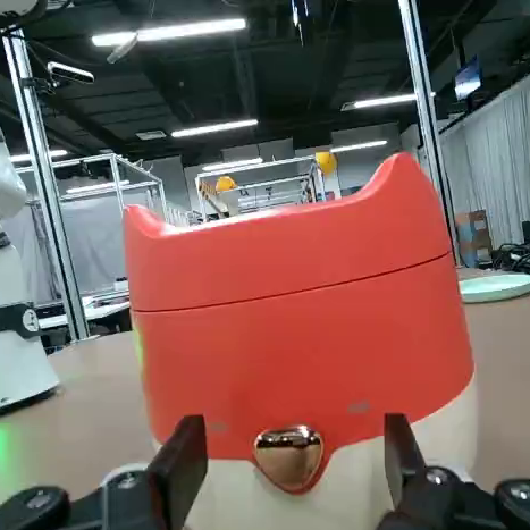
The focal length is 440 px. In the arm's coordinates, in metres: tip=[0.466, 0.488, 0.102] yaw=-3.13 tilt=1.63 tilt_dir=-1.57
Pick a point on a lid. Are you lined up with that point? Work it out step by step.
Lid: at (384, 229)
Where the gripper would land if lowered vertically: (301, 450)
Error right in the image ≈ 0.043 m
Error up in the image ≈ 0.018 m
Image right, in the arm's axes = (cos(yaw), sin(yaw)) = (cos(-3.13), sin(-3.13)) = (-1.000, -0.012)
Image up, in the arm's axes = (-sin(yaw), cos(yaw)) = (0.012, -1.000)
Move = error right * image right + error up * image up = 0.043 * (-1.000, -0.012) + 0.018 * (0.012, -1.000) = (-0.043, -0.019) m
Goal = tip + move = (0.466, 0.488) + (-0.043, -0.019) = (0.423, 0.469) m
Distance to move = sqrt((-0.043)^2 + (-0.019)^2) = 0.047 m
Lined up (within 0.02 m)? 0.047 >= 0.02, so no
